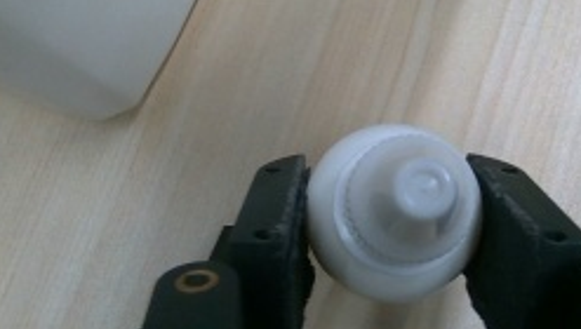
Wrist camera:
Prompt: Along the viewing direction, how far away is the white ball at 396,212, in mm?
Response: 77 mm

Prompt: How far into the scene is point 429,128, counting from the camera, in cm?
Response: 13.8 cm

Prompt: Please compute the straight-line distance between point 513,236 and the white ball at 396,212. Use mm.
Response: 19 mm

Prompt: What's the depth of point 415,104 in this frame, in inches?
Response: 5.5 in

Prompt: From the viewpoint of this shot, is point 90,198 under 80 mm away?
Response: no

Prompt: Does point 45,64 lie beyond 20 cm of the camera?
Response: no

